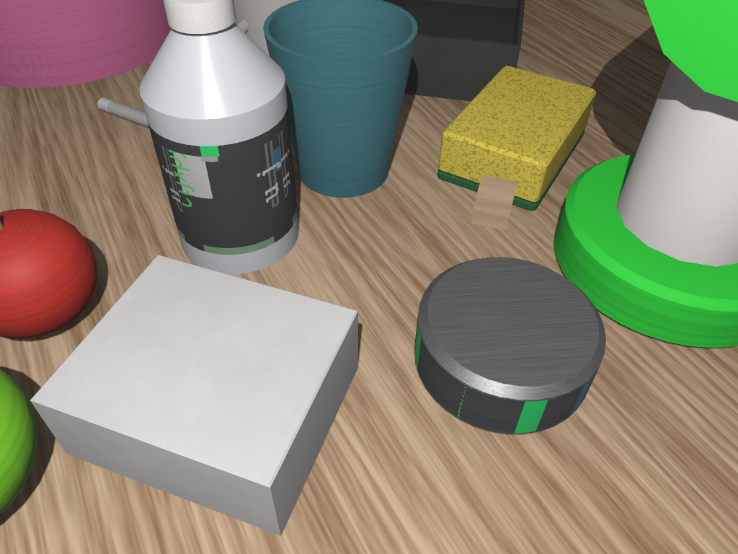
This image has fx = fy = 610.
Taking depth into account, what's the distance between the point at [229, 211] and the bottle at pixel [222, 139]? Measure in cm.

4.2

Depth to the box at pixel [207, 389], please. Measure in cm.

23.9

What's the as-the-crow-flies distance from the cup at pixel [342, 92] to the box at pixel [207, 389]? Measure in cm.

17.6

From the camera, how far is the bottle at pixel [222, 139]? Measure in cm.

28.3

